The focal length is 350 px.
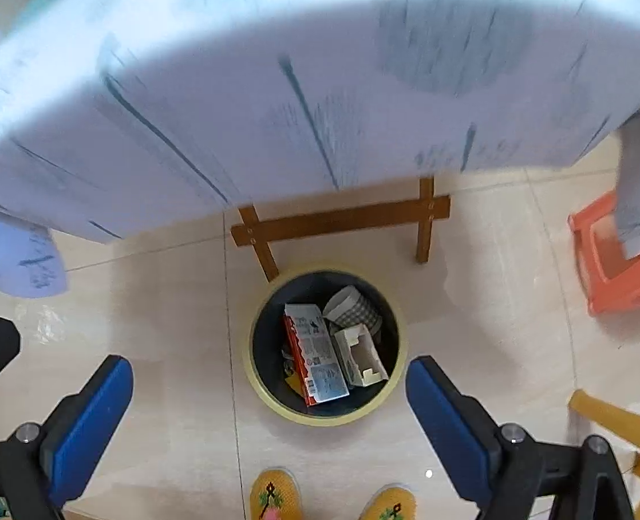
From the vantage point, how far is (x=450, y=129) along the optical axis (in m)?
0.20

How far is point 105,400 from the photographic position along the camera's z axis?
0.268 ft

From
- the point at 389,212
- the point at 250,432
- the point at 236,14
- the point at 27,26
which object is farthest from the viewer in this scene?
the point at 250,432

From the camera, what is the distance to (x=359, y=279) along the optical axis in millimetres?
528

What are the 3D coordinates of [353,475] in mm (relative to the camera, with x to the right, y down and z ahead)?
(86, 452, 640)

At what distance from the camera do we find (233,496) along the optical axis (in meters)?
0.66

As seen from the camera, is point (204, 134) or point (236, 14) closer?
point (236, 14)

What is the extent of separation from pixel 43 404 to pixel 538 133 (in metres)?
1.31

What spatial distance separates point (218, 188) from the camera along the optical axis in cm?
24.5

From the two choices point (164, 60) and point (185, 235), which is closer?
point (164, 60)

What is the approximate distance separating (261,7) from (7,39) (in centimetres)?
38.1

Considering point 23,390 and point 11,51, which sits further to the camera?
point 23,390

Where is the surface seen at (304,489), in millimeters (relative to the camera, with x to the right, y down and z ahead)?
(-16, 499, 643)

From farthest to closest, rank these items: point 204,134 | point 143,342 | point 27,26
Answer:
point 143,342 > point 27,26 > point 204,134

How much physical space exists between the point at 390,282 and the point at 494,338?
26.7 centimetres

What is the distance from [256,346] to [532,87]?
19.47 inches

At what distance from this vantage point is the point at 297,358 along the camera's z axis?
56.0 cm

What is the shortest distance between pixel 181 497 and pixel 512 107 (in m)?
0.95

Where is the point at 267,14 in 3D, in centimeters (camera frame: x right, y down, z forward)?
(-1.9, -10.6, 12.3)

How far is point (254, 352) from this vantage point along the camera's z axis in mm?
518

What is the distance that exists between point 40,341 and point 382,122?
3.968ft

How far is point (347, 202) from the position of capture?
822 mm

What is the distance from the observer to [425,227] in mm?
665
